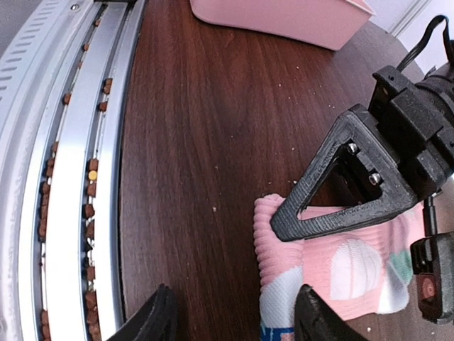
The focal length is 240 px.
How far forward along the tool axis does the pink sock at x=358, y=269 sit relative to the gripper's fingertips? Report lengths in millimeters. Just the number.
41
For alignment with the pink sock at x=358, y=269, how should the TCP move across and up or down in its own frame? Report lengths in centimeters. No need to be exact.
9 right, 4 down
